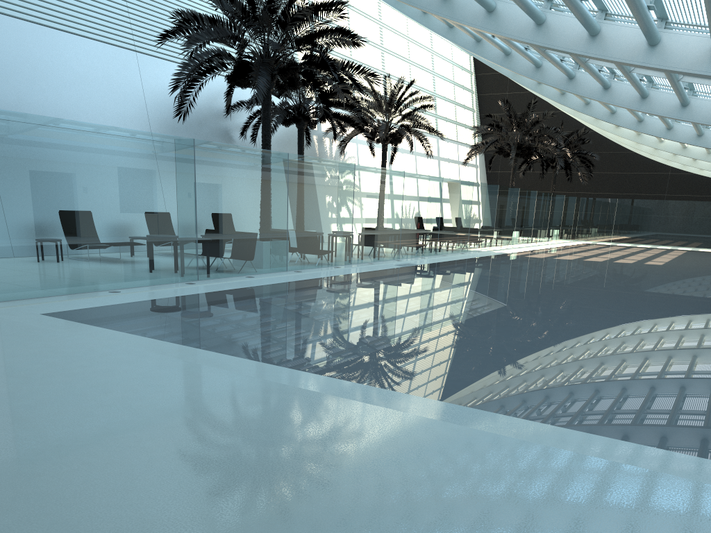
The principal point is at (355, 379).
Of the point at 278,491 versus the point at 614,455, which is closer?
the point at 278,491

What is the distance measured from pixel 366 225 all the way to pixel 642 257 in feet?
48.4

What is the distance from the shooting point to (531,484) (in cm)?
367

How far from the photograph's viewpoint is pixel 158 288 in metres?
10.8

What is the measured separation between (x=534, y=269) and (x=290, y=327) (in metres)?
12.1

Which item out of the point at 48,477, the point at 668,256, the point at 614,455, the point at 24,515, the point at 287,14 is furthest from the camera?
the point at 668,256

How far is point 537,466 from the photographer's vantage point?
155 inches

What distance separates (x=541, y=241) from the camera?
3231 centimetres

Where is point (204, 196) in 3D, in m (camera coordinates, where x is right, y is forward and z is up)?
(-2.94, 11.77, 3.55)

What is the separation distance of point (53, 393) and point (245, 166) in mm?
8865

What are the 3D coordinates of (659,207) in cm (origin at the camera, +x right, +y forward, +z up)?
(1797, 3582, 1018)

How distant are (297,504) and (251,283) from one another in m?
9.51

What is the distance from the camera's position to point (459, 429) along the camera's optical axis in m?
4.54

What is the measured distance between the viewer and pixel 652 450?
4409mm

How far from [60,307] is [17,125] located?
2.61 m

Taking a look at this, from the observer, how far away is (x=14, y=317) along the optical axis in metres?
7.94

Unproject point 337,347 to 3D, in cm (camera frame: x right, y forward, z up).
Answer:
(-22, 717, 38)

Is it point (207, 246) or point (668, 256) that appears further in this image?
point (668, 256)

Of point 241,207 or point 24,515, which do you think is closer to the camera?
point 24,515

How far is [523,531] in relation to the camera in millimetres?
3121

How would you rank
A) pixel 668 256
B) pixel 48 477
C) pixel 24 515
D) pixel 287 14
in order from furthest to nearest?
1. pixel 668 256
2. pixel 287 14
3. pixel 48 477
4. pixel 24 515

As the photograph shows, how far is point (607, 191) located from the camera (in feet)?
126

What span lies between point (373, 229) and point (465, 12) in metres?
6.99
